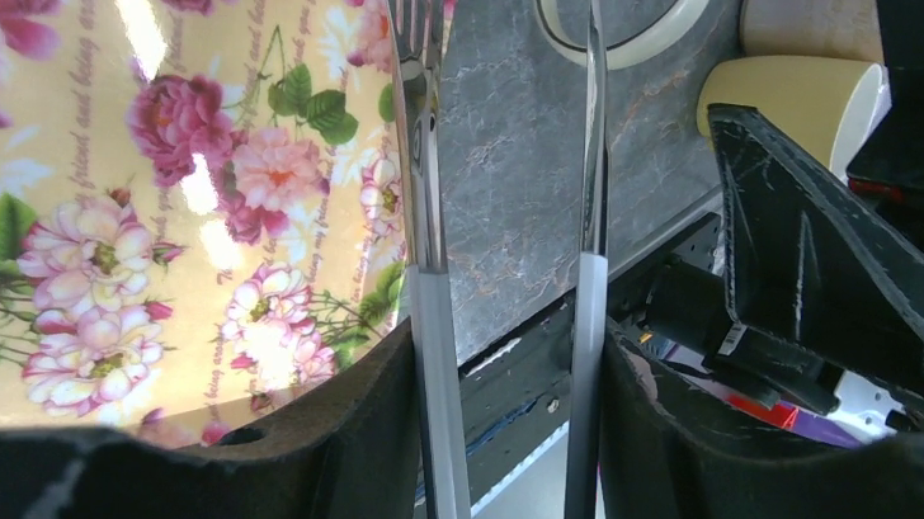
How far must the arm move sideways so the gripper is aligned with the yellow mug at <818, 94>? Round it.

Right by 20 cm

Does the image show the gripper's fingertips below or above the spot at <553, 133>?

Below

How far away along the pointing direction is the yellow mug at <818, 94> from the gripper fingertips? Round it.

22 cm

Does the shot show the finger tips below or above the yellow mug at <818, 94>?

Below

